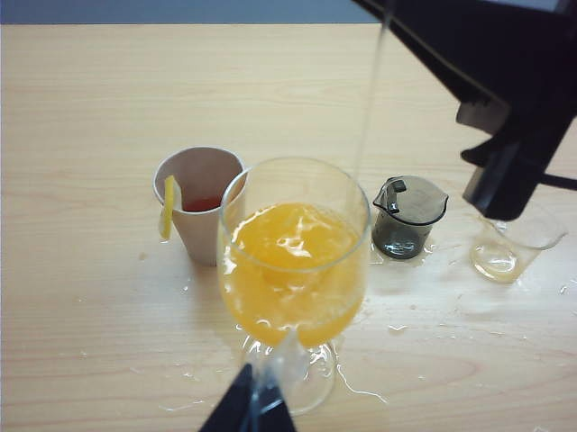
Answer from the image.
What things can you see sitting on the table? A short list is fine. stemmed glass, paper cup, dark small pitcher, small clear cup
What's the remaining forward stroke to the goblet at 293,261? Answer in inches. I'd say 4 inches.
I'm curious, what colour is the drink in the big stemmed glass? orange-yellow
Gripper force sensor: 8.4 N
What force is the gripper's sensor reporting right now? 8.4 N
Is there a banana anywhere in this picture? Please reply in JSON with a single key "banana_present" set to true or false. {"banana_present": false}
